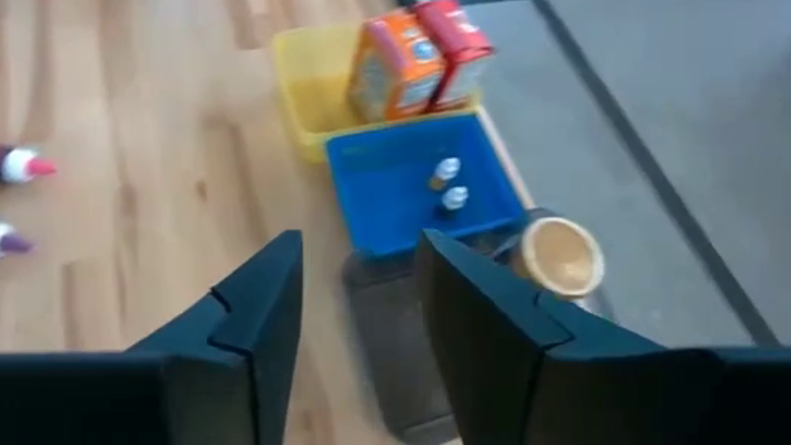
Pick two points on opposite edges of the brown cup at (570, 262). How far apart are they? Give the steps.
Real size: about 6.2 cm
Edge pixels: (521, 233), (601, 280)
Apparent size = sqrt((601 - 521)^2 + (280 - 233)^2) = 93 px
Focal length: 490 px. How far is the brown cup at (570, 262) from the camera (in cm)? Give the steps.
Distance = focal length * real size / apparent size = 490 * 6.2 / 93 = 32.7 cm
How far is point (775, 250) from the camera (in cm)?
152.7
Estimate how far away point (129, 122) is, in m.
0.490
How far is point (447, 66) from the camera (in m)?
0.425
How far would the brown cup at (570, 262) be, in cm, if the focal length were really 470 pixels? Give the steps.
Distance = focal length * real size / apparent size = 470 * 6.2 / 93 = 31.3 cm
